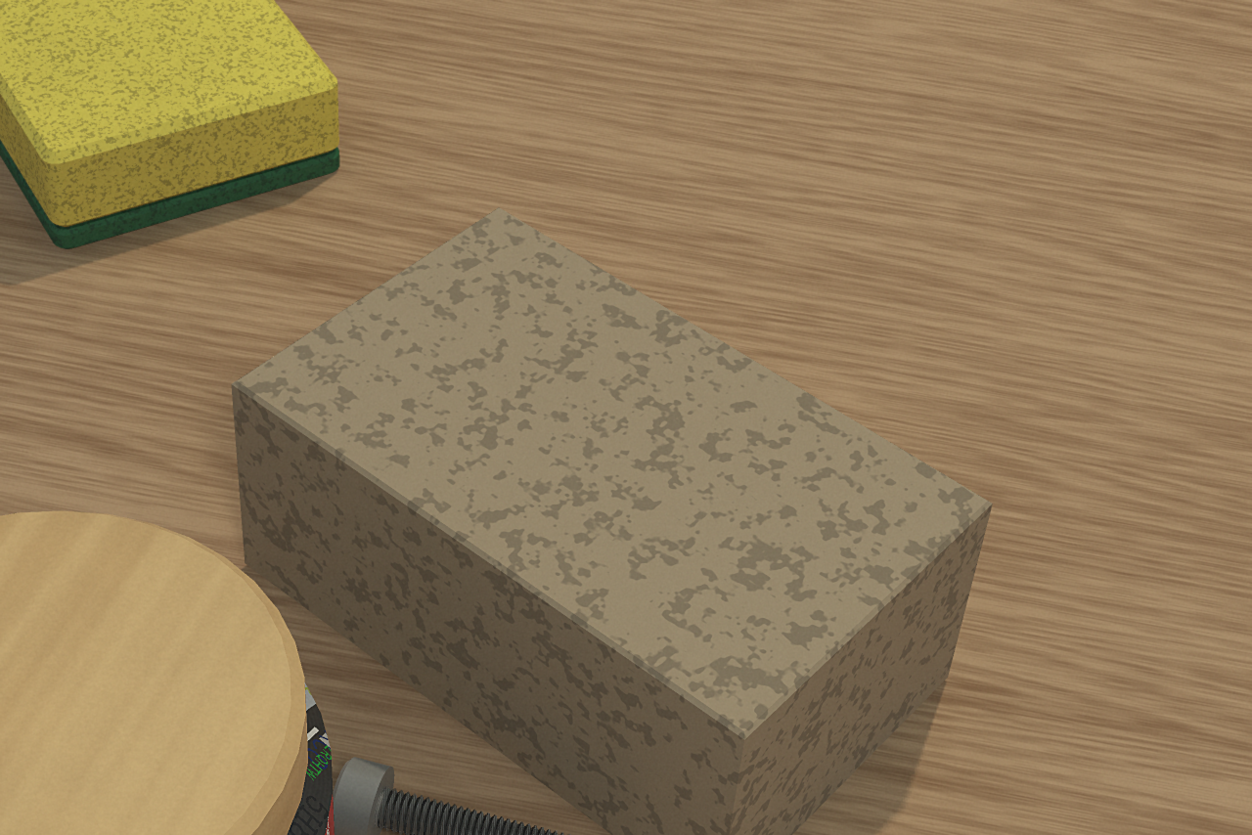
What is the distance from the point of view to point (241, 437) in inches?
17.18

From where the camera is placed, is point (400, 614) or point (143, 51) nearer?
point (400, 614)

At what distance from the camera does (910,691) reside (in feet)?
1.44

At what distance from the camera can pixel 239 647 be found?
32.6 cm

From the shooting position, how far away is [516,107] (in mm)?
583

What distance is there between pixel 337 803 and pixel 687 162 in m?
0.22

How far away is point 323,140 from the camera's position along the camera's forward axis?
549mm

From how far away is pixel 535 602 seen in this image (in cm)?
39.6

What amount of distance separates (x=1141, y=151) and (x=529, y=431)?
235 millimetres

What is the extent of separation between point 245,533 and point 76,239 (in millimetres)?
111

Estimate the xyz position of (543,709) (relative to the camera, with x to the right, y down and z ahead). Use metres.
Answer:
(-0.015, 0.053, 0.414)

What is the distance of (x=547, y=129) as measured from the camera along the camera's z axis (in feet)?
1.89

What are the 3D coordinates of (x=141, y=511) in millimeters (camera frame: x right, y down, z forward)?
(-101, 20, 473)

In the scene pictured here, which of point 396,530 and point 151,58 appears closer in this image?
point 396,530

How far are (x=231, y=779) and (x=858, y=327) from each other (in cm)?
25.6

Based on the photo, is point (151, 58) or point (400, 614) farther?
point (151, 58)

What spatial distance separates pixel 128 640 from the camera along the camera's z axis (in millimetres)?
326

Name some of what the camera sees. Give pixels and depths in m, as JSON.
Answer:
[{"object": "box", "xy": [603, 537], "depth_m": 0.405}]
